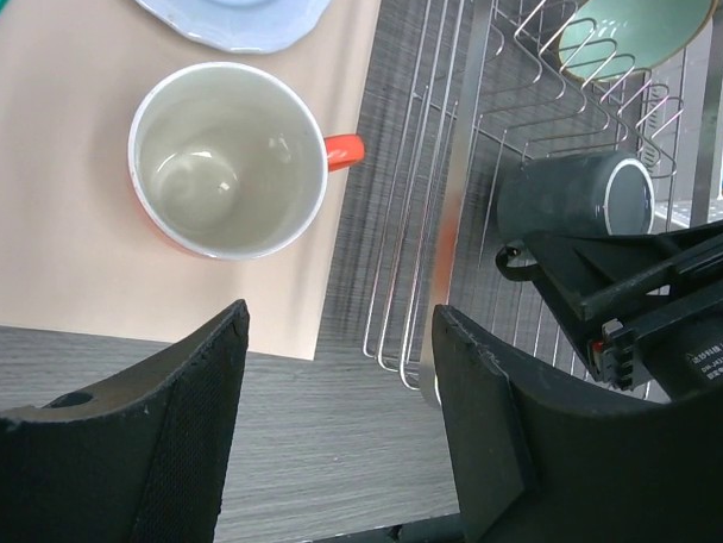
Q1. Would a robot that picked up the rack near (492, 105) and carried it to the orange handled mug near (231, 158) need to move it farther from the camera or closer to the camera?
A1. closer

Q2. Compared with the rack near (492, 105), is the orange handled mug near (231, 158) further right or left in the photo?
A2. left

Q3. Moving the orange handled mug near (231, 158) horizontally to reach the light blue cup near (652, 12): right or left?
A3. right

